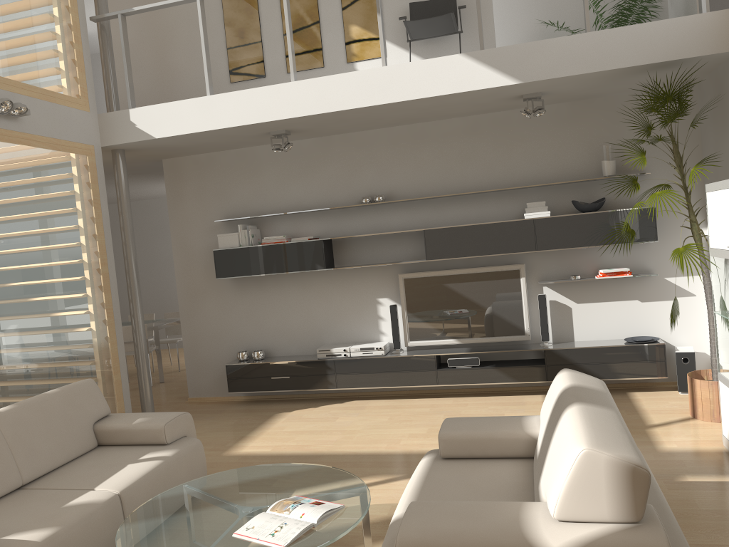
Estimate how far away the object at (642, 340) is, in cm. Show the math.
Endpoints: (624, 339), (659, 339)
True size ~ 31.3 cm
Apparent size = 659 - 624 = 35 px
Focal length ~ 630 px
Distance from the camera = focal length * true size / apparent size = 630 * 31.3 / 35 = 563.4 cm
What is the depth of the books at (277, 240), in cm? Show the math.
Endpoints: (262, 240), (290, 239)
True size ~ 29.1 cm
Apparent size = sqrt((290 - 262)**2 + (240 - 239)**2) = 28 px
Distance from the camera = focal length * true size / apparent size = 630 * 29.1 / 28 = 654.8 cm
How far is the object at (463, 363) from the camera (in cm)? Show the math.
Endpoints: (447, 363), (480, 362)
True size ~ 31.8 cm
Apparent size = sqrt((480 - 447)**2 + (363 - 362)**2) = 33 px
Distance from the camera = focal length * true size / apparent size = 630 * 31.8 / 33 = 607.1 cm
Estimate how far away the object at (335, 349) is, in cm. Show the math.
Endpoints: (316, 352), (350, 349)
True size ~ 34.8 cm
Apparent size = sqrt((350 - 316)**2 + (352 - 349)**2) = 34 px
Distance from the camera = focal length * true size / apparent size = 630 * 34.8 / 34 = 644.8 cm
